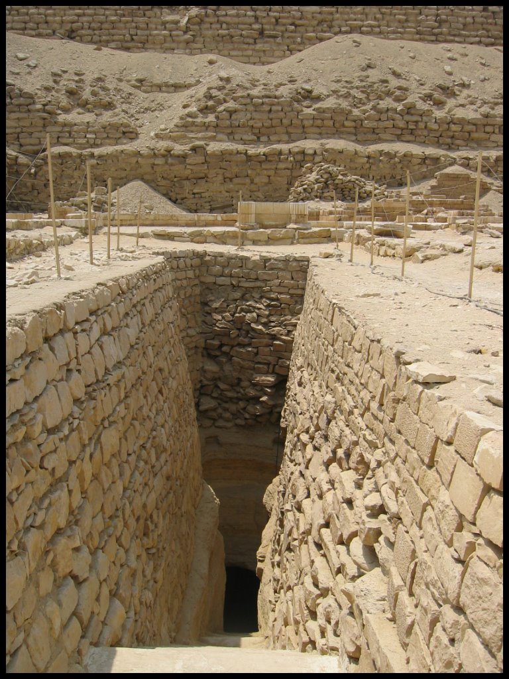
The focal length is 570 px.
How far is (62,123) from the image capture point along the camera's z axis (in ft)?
77.5

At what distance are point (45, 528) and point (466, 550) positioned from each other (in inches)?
90.3

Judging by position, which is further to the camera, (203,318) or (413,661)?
(203,318)

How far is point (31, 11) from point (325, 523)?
1293 inches

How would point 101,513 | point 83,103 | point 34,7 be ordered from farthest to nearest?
1. point 34,7
2. point 83,103
3. point 101,513

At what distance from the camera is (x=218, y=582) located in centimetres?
886

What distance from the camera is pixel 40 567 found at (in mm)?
3186

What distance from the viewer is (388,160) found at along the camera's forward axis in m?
22.9

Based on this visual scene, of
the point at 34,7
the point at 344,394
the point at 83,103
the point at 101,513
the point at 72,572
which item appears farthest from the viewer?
the point at 34,7

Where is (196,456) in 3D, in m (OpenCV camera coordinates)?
(-0.95, 1.91, 9.38)

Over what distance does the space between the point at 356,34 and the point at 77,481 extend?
30191mm

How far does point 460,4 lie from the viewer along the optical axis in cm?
2922

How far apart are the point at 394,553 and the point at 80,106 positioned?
1001 inches

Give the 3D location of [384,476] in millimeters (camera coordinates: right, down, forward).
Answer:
(837, 884, 3703)

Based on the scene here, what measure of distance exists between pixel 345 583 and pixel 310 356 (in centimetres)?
421

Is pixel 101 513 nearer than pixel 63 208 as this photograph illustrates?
Yes

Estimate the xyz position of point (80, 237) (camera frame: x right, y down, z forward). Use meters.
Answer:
(-3.84, -2.24, 12.65)

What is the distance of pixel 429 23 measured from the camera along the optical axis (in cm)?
3002

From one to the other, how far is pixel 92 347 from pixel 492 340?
3.13 metres

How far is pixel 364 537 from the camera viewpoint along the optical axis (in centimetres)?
365

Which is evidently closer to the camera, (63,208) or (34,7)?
(63,208)

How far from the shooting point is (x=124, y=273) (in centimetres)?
661

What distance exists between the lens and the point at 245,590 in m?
10.7
